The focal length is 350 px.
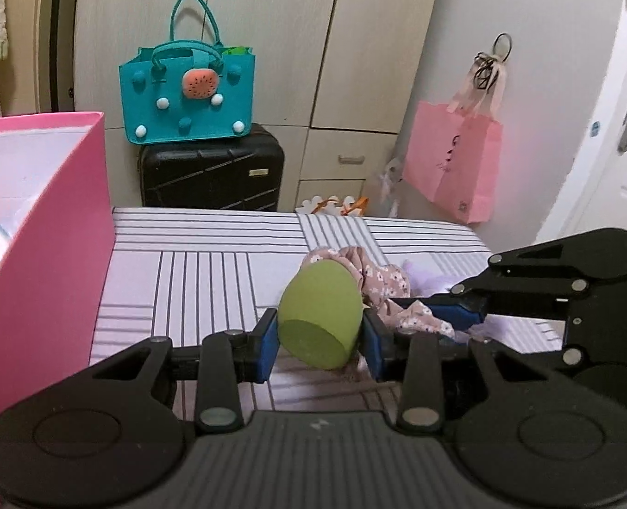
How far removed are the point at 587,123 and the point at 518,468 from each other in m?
0.74

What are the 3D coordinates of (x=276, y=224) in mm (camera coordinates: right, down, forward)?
(-34, -28, 313)

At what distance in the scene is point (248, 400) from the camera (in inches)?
6.95

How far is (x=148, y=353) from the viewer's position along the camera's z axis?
0.282 ft

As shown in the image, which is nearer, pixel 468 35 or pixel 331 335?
pixel 331 335

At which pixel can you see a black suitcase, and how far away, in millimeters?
(212, 173), 732 millimeters

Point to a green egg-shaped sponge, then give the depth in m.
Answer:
(319,316), 0.134 m

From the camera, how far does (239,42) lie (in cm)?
74.9

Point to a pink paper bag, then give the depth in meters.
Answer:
(455, 164), 0.791 meters

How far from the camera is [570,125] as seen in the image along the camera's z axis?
1.736 feet

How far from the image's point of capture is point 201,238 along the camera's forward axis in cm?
27.7

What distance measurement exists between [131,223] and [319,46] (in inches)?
31.44

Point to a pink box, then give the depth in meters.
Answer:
(27,247), 0.097 meters

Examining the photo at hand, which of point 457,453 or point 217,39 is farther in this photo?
point 217,39

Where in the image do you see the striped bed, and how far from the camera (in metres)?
(203,275), 0.245 metres

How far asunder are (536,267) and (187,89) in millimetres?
666

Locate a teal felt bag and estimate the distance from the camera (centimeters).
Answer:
(186, 94), 60.3 centimeters

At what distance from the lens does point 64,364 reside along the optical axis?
0.419 feet

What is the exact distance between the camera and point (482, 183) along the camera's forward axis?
2.381ft

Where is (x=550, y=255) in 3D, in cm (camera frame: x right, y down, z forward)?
(11.7, 0.2, 14.2)

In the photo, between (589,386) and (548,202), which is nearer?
(589,386)

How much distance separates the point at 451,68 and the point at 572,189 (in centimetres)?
51.6

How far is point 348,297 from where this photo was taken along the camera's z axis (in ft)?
0.47
